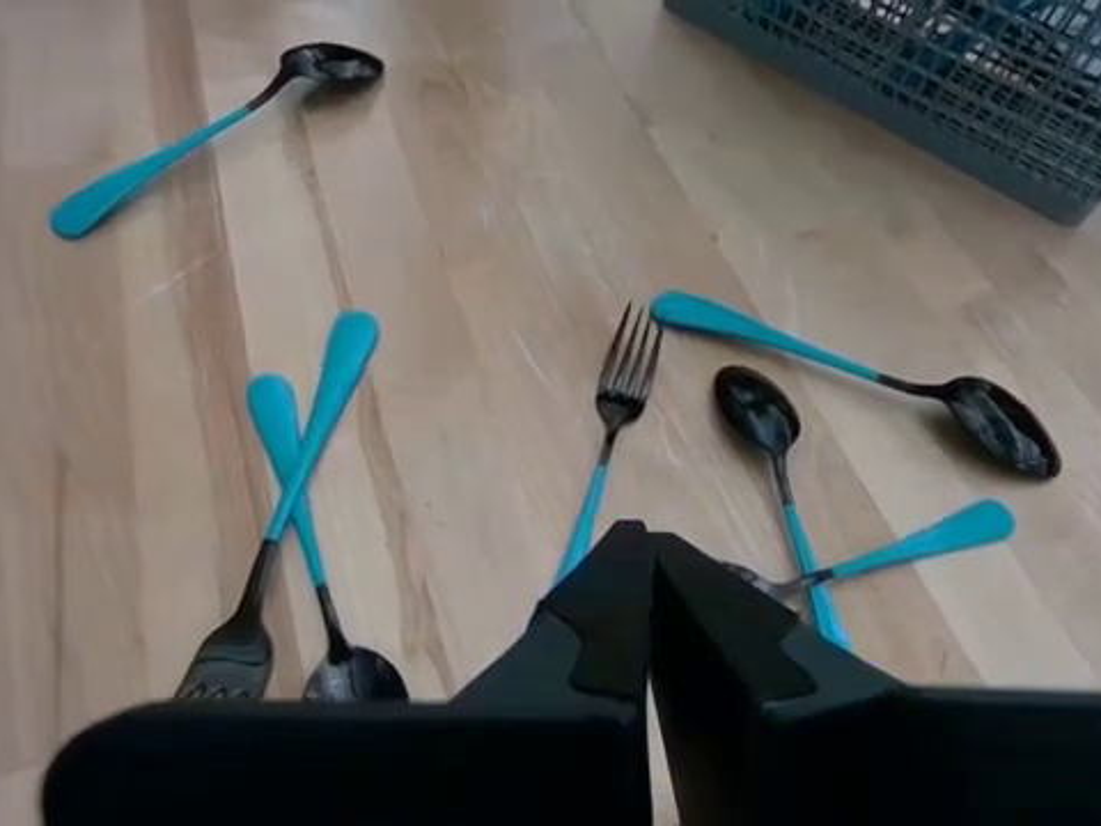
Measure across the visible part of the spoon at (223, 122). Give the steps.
True size ~ 18.3 cm
Opposite edges: (51, 214), (360, 51)
Size in the image = sqrt((360 - 51)**2 + (214 - 51)**2) = 349 px
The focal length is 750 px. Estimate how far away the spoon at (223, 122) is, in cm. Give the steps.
Distance = focal length * true size / size in the image = 750 * 18.3 / 349 = 39.3 cm
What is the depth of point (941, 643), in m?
0.284
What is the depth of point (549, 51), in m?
0.464
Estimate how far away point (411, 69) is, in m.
0.436
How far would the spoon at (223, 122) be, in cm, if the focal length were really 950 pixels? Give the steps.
Distance = focal length * true size / size in the image = 950 * 18.3 / 349 = 49.8 cm
